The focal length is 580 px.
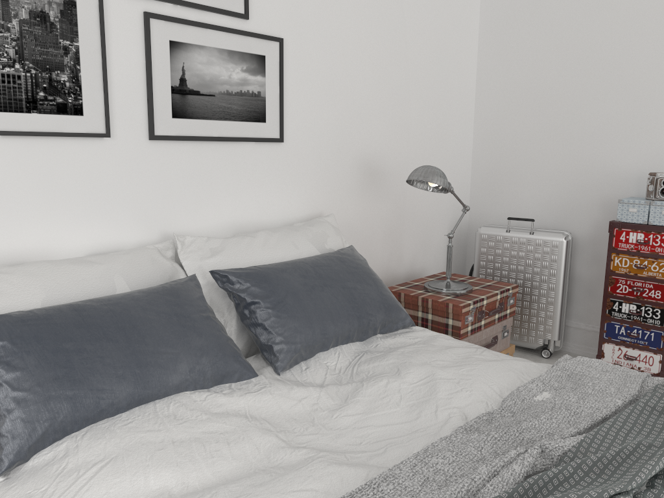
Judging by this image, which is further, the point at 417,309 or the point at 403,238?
the point at 403,238

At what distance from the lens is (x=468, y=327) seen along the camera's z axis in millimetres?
3003

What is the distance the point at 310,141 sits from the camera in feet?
9.75

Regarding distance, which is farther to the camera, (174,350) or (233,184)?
(233,184)

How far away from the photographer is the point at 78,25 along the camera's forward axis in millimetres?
2040

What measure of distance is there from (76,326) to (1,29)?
1018mm

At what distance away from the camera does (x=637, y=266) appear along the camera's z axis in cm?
326

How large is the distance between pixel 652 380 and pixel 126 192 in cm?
204

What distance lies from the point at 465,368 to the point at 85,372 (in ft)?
4.07

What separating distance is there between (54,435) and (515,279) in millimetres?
3005

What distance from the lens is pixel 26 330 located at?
1580mm

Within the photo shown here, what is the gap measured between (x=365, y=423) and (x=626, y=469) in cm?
71

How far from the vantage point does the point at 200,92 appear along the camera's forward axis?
244 centimetres

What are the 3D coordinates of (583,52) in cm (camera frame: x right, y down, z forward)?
(157, -123, 359)

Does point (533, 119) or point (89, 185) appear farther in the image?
point (533, 119)

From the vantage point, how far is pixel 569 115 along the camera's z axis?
370 cm

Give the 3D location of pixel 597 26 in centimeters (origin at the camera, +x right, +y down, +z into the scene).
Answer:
(163, -136, 352)

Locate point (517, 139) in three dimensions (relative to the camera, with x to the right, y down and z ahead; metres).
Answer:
(1.28, -0.75, 3.95)

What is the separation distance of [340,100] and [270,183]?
0.65 metres

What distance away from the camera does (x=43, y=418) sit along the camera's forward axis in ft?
4.77

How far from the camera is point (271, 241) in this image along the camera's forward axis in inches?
98.1

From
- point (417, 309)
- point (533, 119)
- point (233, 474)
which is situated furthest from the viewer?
point (533, 119)

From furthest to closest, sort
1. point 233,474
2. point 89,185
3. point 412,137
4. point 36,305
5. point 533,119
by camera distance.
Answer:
point 533,119 > point 412,137 > point 89,185 > point 36,305 > point 233,474
